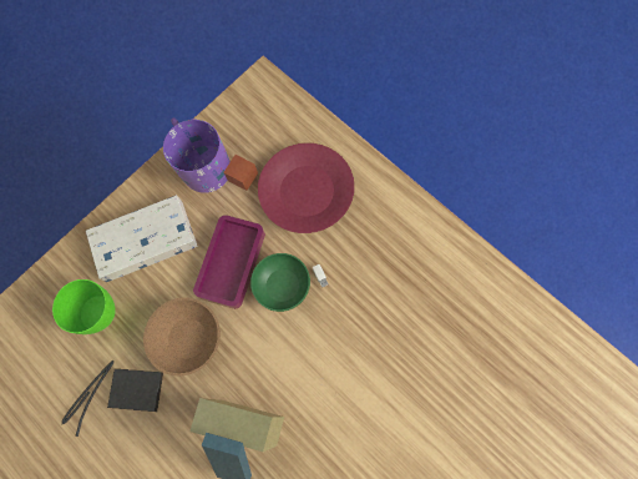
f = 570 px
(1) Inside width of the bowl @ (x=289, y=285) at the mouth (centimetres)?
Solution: Around 9.2 cm
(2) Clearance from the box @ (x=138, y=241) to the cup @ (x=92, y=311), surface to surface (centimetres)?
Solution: Around 1.4 cm
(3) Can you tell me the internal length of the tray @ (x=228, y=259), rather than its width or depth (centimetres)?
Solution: Around 13.0 cm
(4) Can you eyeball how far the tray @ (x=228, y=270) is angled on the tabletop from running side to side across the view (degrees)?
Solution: Around 73 deg
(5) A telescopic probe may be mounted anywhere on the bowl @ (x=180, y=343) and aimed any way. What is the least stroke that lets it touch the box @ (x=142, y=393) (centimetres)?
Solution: Around 1.8 cm
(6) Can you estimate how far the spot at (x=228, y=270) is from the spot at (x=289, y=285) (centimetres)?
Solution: Around 10.7 cm
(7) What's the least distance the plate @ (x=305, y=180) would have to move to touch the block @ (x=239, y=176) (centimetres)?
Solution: Around 1.2 cm
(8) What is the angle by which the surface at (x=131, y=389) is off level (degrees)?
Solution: Around 0 deg
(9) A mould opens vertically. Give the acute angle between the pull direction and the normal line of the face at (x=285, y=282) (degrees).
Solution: Around 0 deg
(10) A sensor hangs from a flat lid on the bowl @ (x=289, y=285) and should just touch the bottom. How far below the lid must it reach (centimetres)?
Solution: Around 2.7 cm
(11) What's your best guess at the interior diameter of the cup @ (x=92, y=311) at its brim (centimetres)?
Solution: Around 8.2 cm
